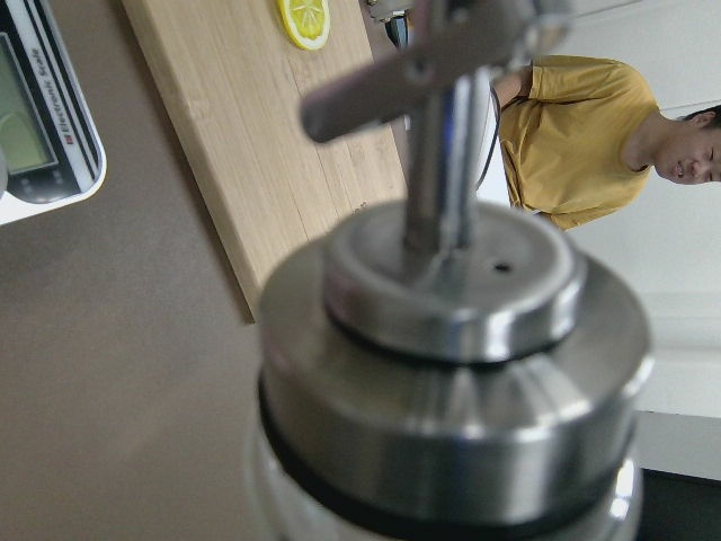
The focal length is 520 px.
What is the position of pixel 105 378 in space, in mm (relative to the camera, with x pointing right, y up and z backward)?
(-130, -55, -263)

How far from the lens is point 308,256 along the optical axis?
16.1 centimetres

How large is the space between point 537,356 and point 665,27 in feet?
7.39

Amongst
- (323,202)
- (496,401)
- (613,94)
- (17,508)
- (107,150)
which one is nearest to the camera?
(496,401)

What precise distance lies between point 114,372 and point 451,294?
21.2 centimetres

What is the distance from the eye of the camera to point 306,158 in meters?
0.39

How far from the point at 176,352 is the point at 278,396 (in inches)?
7.45

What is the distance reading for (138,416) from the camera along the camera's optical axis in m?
0.28

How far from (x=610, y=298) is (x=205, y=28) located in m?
0.28

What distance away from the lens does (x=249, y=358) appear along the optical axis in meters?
0.35

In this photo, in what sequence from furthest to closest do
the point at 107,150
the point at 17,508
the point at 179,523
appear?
the point at 179,523, the point at 107,150, the point at 17,508

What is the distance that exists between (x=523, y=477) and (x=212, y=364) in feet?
0.80

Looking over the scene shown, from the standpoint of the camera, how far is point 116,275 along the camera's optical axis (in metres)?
0.27

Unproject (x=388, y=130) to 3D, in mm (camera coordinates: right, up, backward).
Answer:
(25, 131, -493)

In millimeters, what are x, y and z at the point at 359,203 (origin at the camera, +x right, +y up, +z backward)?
(-2, 56, -446)

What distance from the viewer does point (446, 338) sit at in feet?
0.39

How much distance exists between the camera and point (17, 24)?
0.21 m

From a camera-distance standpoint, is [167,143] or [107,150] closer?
[107,150]

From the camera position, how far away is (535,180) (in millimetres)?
1527

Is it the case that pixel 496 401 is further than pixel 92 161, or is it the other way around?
pixel 92 161

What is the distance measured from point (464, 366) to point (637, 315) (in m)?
0.06

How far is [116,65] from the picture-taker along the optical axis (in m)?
0.28

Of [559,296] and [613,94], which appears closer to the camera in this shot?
[559,296]
